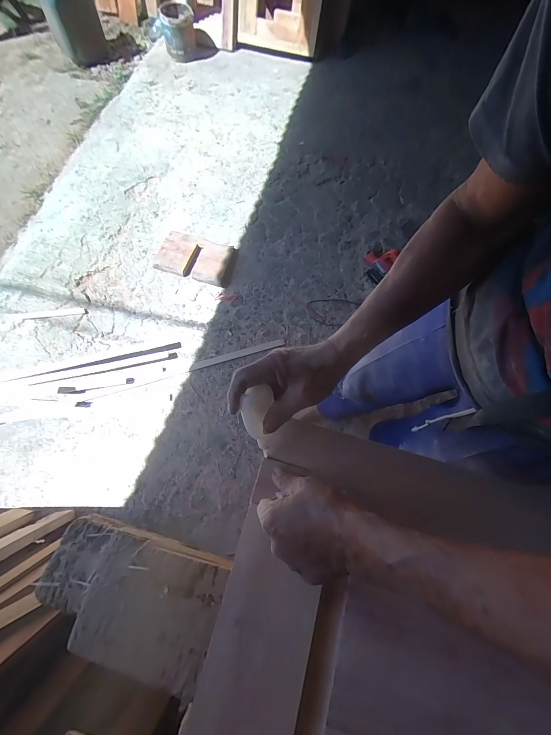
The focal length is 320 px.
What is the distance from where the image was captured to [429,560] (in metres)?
0.23

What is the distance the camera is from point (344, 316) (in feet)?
4.37

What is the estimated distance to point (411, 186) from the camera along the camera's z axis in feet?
5.23

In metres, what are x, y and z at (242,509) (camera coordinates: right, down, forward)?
(-0.112, 0.475, 1.058)

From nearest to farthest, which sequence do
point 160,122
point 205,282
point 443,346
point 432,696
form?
point 432,696
point 443,346
point 205,282
point 160,122

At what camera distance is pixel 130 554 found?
0.41m

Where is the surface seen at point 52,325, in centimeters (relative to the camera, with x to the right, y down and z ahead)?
(-89.8, -17.0, 127.3)

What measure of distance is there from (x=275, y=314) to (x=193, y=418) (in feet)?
1.77

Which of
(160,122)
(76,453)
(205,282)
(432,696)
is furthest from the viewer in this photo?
(160,122)

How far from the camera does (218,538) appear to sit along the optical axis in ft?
3.33

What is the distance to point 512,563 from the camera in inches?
8.50

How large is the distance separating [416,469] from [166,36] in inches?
96.04

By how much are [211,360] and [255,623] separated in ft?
3.24

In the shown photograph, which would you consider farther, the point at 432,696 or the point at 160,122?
the point at 160,122

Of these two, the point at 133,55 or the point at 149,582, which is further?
the point at 133,55

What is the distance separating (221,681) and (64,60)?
2.87m

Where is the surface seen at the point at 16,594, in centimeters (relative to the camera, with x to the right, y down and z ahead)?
(-55.9, 48.7, 68.0)

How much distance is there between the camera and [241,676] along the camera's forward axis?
326 millimetres

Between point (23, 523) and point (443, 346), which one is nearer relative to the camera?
point (443, 346)

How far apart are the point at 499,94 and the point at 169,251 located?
1.32 meters

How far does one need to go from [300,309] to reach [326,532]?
3.694 ft

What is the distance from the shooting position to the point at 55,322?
1.28m

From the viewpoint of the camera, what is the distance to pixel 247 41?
2004 millimetres
